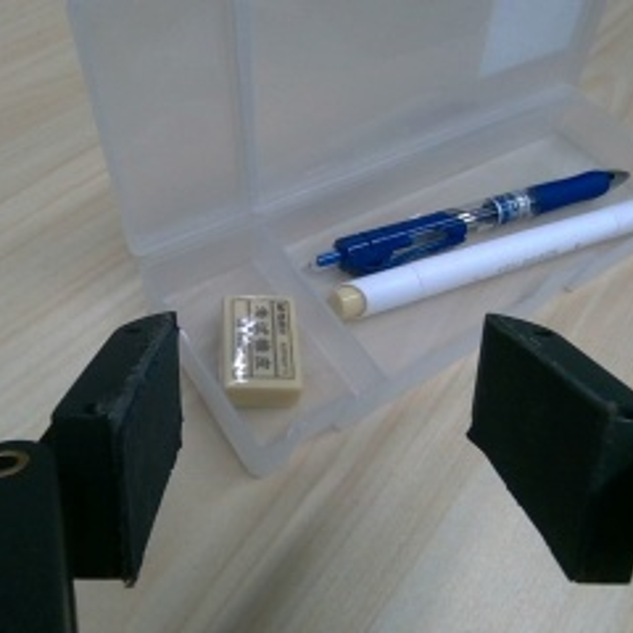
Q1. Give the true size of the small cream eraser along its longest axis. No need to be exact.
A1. I'd put the small cream eraser at 3 cm.

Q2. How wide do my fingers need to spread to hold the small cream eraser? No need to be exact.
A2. Approximately 2 cm.

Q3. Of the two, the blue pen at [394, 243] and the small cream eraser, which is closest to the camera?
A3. Looks like the small cream eraser.

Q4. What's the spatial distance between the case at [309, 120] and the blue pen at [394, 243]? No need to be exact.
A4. It's about 5 cm.

